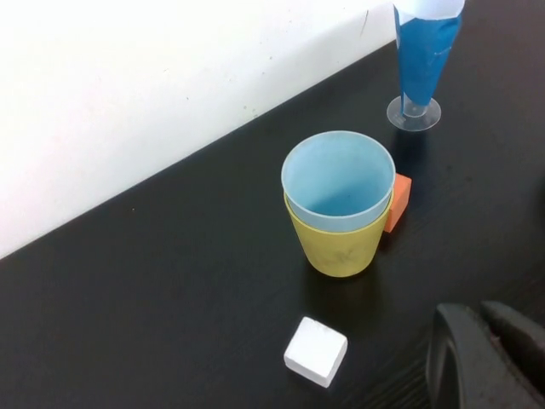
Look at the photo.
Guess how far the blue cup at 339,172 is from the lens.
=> 39.0 centimetres
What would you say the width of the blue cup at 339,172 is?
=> 7.7 centimetres
